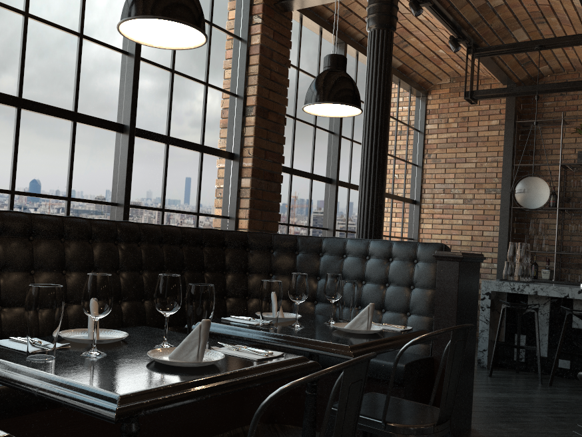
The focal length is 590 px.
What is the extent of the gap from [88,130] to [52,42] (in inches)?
23.0

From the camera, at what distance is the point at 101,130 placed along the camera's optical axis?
4027mm

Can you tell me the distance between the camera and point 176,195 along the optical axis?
4628 mm

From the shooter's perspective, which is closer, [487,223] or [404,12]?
[404,12]

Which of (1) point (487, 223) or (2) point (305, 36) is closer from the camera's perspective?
(2) point (305, 36)

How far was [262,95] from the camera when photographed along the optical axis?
17.0 feet

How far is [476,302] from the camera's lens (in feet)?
12.9

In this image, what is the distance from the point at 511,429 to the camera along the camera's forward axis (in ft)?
12.9

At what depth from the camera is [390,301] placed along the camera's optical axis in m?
3.90

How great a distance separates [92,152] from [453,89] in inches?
234

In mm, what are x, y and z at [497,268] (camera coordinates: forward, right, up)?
(7920, 2760, -672)

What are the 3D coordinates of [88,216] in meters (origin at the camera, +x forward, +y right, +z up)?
(3.96, -1.37, 0.01)

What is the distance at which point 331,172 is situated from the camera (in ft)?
21.6

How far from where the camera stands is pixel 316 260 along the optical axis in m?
4.25

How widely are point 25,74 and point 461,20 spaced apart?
4.32 m

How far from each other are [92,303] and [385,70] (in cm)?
352

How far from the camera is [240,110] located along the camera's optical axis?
517 centimetres

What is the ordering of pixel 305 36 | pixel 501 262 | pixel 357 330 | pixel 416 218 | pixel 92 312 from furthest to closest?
pixel 416 218
pixel 501 262
pixel 305 36
pixel 357 330
pixel 92 312

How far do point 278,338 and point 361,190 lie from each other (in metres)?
2.43

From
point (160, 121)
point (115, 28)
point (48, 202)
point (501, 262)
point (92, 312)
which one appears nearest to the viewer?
point (92, 312)

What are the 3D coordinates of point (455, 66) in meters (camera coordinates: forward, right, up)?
(8.06, 2.23, 2.06)

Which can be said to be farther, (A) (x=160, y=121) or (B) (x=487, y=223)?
(B) (x=487, y=223)

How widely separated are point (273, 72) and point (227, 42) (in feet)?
1.60
